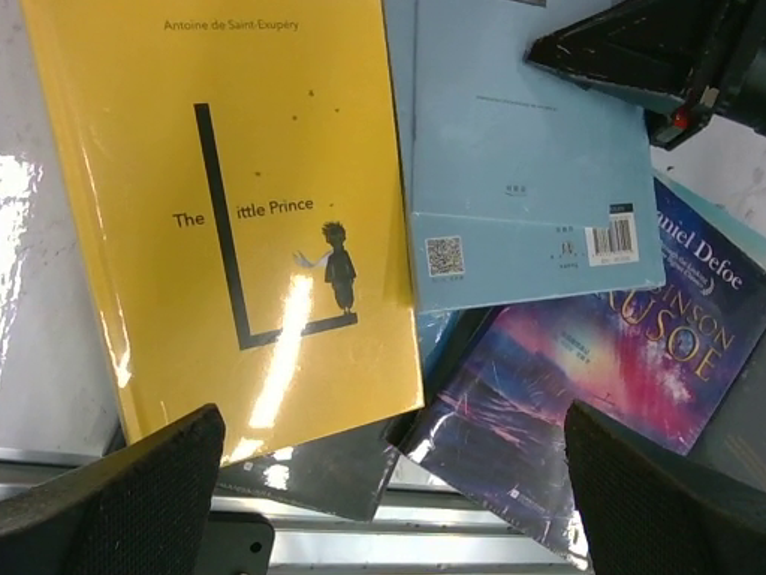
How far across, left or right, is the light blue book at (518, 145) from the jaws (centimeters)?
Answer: right: 6.6 centimeters
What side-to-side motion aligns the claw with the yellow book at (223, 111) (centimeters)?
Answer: left: 7.3 centimeters
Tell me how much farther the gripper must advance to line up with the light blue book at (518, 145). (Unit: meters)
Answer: approximately 0.191 meters
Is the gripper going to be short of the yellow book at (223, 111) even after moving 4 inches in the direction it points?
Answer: yes
